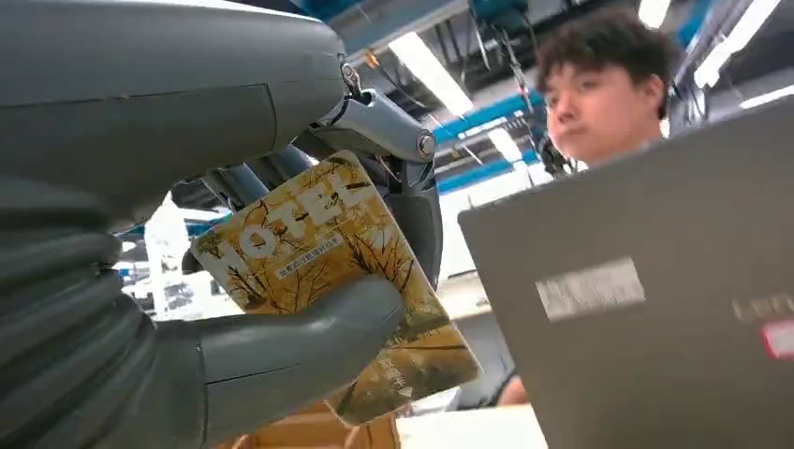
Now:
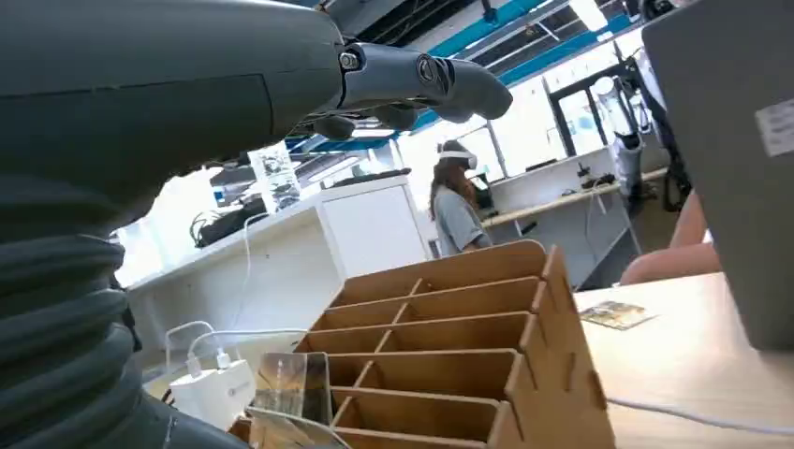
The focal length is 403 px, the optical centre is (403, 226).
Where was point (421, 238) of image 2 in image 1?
hidden
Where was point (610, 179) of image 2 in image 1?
hidden
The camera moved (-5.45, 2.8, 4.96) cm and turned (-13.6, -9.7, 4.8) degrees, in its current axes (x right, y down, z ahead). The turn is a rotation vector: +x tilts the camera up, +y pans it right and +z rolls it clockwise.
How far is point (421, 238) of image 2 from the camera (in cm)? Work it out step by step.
Match in image 1: hidden, so can't triangulate
Estimated depth ≈ 69.8 cm
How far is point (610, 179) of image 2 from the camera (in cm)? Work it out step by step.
Match in image 1: hidden, so can't triangulate
Estimated depth ≈ 229.4 cm
